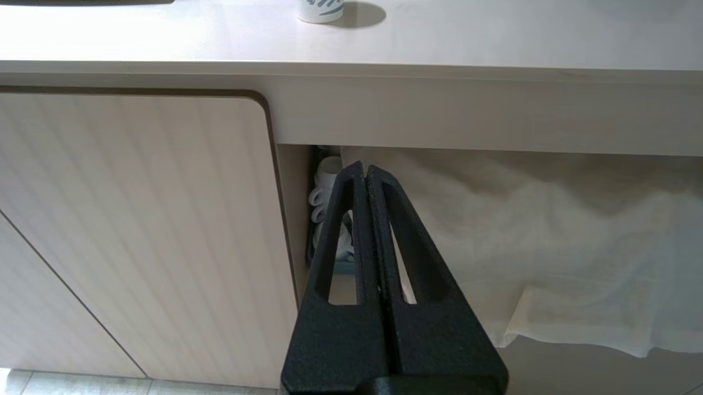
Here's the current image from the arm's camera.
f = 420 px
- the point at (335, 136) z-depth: 47.1 centimetres.
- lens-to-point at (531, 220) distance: 70.1 centimetres.
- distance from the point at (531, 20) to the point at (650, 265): 48.8 centimetres.
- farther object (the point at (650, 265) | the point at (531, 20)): The point at (650, 265).
